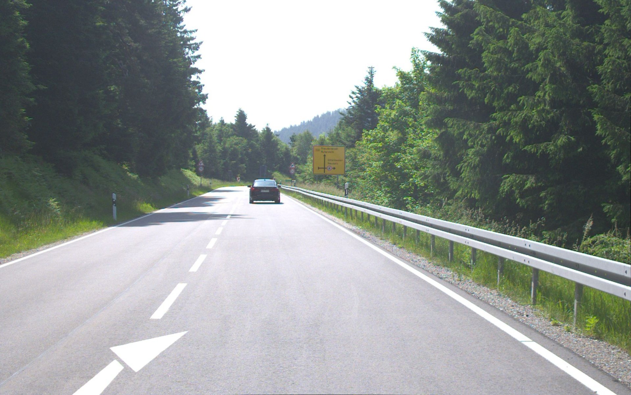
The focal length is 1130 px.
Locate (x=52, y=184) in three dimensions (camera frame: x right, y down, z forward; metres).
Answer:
(-10.11, -0.36, 43.68)

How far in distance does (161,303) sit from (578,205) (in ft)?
76.8

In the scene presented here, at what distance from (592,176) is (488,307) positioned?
22694 millimetres

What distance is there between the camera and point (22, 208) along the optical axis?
33.0 metres

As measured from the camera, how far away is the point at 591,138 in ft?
114

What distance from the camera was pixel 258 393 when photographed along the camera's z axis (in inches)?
315

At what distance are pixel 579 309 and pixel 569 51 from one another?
23.8 metres

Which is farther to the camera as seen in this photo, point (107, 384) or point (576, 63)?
point (576, 63)

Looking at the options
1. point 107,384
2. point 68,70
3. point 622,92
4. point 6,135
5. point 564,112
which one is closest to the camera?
point 107,384

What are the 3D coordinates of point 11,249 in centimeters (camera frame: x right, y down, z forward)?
(-659, 121, 2461)

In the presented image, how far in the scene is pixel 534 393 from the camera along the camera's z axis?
26.8 feet

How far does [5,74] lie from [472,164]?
1896cm

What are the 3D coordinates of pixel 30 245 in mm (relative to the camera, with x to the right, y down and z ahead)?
(-6637, 1216, 26454)

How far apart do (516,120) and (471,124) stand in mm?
3069

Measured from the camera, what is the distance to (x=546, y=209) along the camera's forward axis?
1524 inches

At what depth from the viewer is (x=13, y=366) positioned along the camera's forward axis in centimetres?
929

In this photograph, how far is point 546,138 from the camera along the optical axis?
36.5 metres

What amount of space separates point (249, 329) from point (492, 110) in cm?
3493

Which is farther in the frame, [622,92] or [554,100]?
[554,100]

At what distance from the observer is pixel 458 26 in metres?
44.5

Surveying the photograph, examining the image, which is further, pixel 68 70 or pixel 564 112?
pixel 68 70

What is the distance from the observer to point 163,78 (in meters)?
79.6

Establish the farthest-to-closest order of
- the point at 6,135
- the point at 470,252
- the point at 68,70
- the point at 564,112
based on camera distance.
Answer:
the point at 68,70
the point at 6,135
the point at 564,112
the point at 470,252
